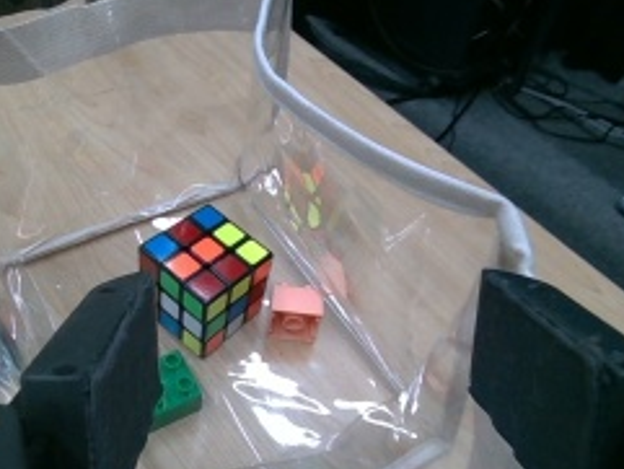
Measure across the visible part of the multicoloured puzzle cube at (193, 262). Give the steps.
Actual size ~ 7.2 cm
Edge pixels: (166, 231), (244, 321)
Apparent size = sqrt((244 - 166)**2 + (321 - 231)**2) = 119 px
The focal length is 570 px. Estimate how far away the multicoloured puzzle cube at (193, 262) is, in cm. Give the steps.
Distance = focal length * actual size / apparent size = 570 * 7.2 / 119 = 34.5 cm
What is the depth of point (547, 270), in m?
0.430
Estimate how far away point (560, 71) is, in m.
1.980
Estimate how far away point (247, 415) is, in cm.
32.3
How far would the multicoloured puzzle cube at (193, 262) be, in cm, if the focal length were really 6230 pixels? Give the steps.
Distance = focal length * actual size / apparent size = 6230 * 7.2 / 119 = 376.9 cm
